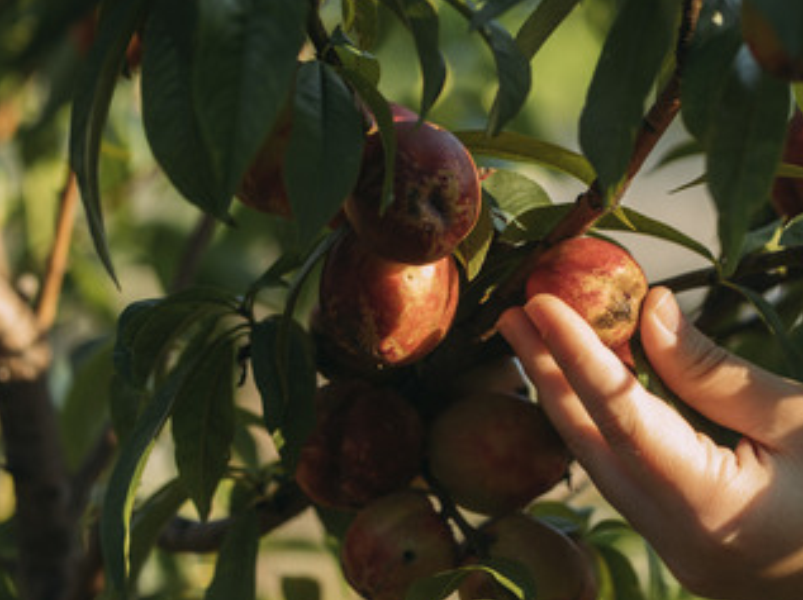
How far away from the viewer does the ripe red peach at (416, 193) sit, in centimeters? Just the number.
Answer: 98.7
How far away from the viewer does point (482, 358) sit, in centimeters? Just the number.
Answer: 111.8
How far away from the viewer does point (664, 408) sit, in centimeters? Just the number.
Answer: 101.7
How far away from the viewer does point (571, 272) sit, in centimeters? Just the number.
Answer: 102.1
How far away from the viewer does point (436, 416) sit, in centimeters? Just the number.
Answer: 109.6
